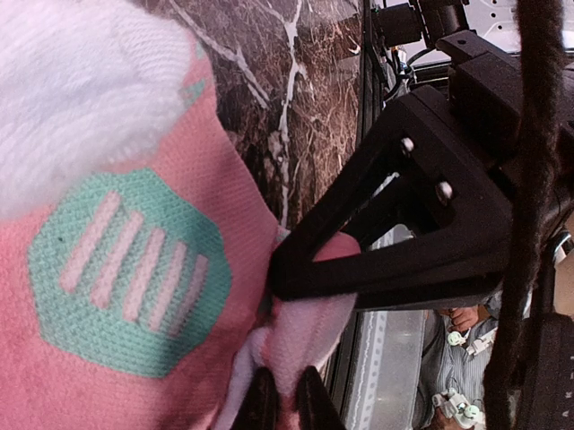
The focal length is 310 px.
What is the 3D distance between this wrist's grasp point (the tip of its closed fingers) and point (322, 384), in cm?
2.0

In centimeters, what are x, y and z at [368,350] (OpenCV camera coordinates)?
(7.4, 11.2, 23.3)

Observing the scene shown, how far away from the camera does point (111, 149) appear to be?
0.213 feet

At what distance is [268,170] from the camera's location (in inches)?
5.29

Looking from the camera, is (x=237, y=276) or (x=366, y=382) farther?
(x=366, y=382)

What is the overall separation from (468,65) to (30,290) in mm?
122

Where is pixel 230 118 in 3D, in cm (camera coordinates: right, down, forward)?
(-1.9, -3.8, 11.4)

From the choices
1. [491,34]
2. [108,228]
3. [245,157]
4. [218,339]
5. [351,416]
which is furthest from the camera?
[491,34]

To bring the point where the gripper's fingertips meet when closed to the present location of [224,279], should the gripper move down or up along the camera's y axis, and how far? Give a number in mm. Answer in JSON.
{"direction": "up", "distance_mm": 33}

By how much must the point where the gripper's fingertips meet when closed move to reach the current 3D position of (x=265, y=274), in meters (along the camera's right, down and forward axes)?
(-0.007, -0.032, 0.015)

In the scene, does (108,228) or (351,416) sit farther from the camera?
(351,416)

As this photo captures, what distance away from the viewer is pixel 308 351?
0.273 ft

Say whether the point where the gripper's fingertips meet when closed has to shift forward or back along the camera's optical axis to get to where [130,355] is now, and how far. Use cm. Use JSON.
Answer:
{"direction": "back", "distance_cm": 2.8}

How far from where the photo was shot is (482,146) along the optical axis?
76 millimetres

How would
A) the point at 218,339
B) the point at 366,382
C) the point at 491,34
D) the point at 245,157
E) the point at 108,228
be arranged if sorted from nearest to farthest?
the point at 108,228
the point at 218,339
the point at 245,157
the point at 366,382
the point at 491,34

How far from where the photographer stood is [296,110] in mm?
162

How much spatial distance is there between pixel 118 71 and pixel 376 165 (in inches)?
3.29

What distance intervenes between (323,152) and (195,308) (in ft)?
0.441

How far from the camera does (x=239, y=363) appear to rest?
0.089 m

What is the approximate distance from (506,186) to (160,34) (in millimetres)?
111

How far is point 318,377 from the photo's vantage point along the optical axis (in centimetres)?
7.8

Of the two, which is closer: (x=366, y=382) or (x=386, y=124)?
(x=386, y=124)

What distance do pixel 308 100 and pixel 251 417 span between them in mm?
164

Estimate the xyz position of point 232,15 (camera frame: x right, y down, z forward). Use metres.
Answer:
(-0.021, -0.091, 0.118)

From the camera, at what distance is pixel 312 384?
2.90 inches

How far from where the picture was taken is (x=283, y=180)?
14.5cm

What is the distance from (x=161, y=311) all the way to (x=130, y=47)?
0.071 metres
